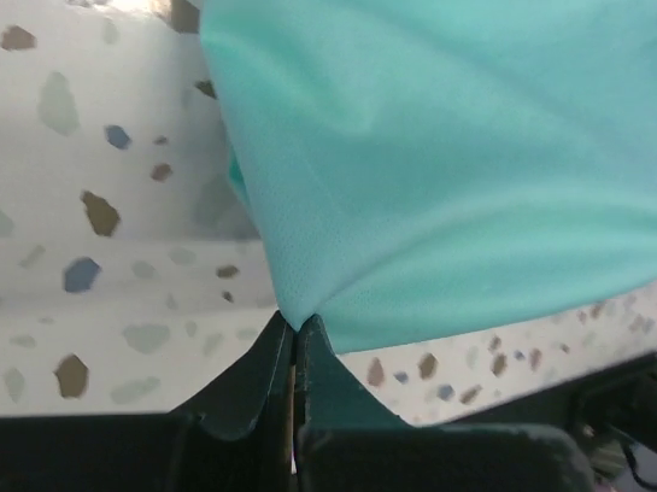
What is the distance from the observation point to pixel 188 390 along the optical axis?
22.3cm

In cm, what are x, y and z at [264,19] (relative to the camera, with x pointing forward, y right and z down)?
(17.5, -2.4, -8.5)

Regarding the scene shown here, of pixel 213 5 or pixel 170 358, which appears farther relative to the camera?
pixel 170 358

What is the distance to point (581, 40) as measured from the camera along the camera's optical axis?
0.861ft

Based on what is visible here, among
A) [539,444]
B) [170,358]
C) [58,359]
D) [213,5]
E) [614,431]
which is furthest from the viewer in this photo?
[614,431]

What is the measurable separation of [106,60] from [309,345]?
13.0 cm

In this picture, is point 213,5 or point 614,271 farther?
point 614,271

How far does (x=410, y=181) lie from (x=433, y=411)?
0.19 m

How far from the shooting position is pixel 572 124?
9.55 inches

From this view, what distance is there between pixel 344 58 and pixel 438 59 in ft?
0.17

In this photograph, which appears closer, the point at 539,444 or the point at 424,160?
the point at 539,444

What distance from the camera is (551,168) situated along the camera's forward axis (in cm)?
21.9

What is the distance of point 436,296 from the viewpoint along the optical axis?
0.18 m

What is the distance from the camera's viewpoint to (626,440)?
1.465ft

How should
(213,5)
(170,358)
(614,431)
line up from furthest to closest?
(614,431), (170,358), (213,5)

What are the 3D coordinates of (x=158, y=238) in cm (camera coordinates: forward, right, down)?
(19.5, -7.1, -0.3)

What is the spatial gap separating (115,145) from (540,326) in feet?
1.02

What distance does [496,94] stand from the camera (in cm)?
22.6

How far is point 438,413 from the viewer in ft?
1.05

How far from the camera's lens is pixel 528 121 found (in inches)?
9.02

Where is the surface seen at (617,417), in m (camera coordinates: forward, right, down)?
(0.426, 0.263, 0.156)

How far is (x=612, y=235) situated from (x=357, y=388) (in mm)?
192

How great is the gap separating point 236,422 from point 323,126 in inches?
5.39
